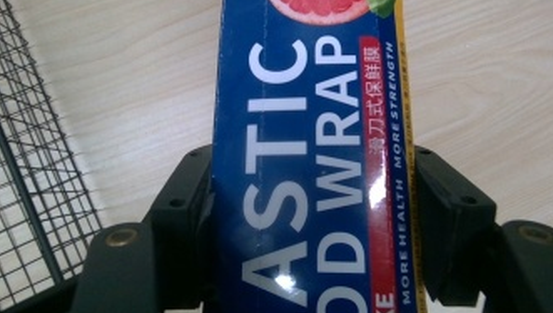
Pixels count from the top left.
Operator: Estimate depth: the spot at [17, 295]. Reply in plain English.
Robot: The range from the camera to the spot at [17, 295] is 8.8 in.
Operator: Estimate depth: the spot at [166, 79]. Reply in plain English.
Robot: The range from the camera to the spot at [166, 79] is 9.5 in.
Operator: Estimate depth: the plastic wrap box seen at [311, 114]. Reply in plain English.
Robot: The range from the camera to the plastic wrap box seen at [311, 114] is 3.4 in.
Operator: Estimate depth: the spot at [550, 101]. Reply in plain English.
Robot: The range from the camera to the spot at [550, 101] is 10.8 in.
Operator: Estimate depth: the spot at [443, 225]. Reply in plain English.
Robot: The range from the camera to the spot at [443, 225] is 2.9 in.
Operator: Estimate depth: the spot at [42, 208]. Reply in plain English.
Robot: The range from the camera to the spot at [42, 208] is 9.0 in.
